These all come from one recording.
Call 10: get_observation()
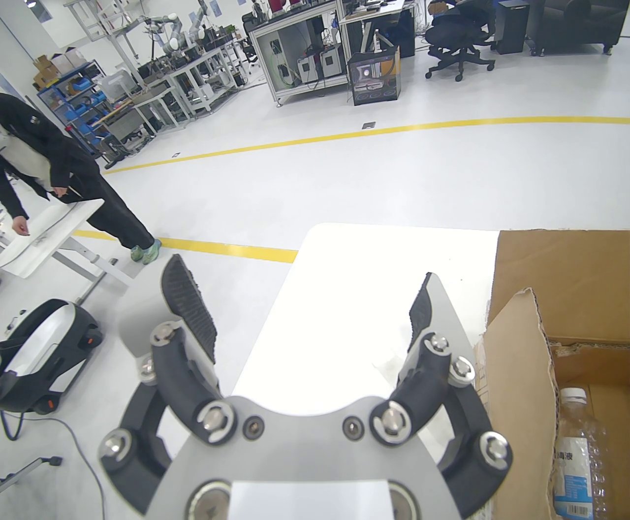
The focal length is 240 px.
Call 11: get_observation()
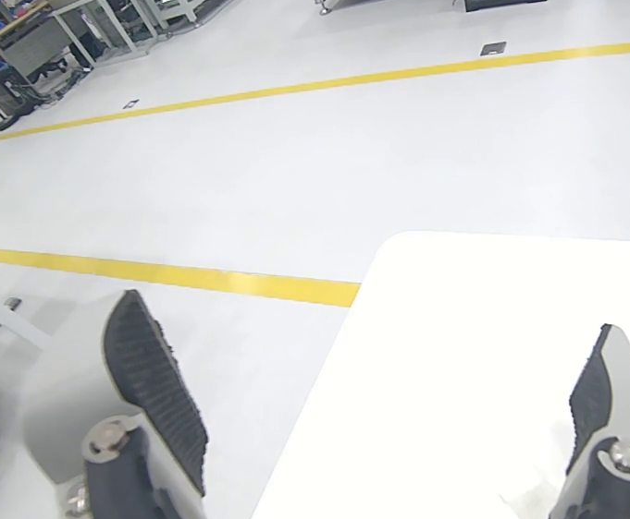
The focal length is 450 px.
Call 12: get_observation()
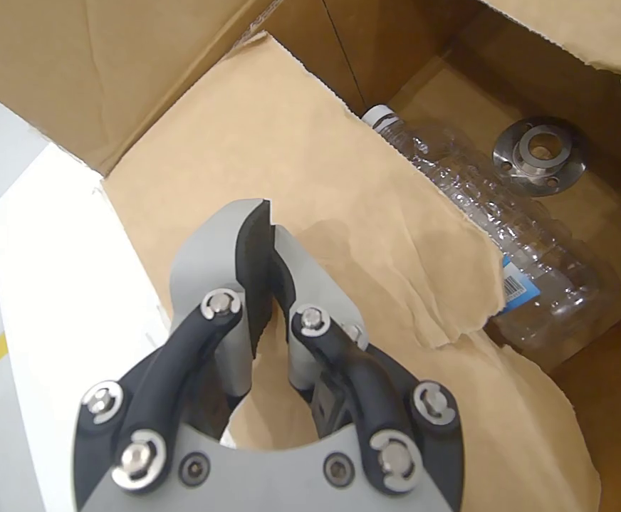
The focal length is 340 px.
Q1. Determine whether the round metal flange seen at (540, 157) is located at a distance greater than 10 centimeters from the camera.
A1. yes

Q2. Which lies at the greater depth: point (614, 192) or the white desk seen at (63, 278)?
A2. the white desk seen at (63, 278)

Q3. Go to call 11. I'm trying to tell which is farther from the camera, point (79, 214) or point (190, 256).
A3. point (79, 214)

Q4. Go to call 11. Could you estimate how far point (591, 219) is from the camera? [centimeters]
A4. approximately 129 centimeters

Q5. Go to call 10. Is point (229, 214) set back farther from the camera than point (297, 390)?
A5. yes

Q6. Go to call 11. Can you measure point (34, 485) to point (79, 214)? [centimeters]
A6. approximately 161 centimeters

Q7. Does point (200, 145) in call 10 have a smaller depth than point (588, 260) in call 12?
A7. no

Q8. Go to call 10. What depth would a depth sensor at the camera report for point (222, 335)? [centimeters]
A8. approximately 128 centimeters

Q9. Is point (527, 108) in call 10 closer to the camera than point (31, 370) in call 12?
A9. no

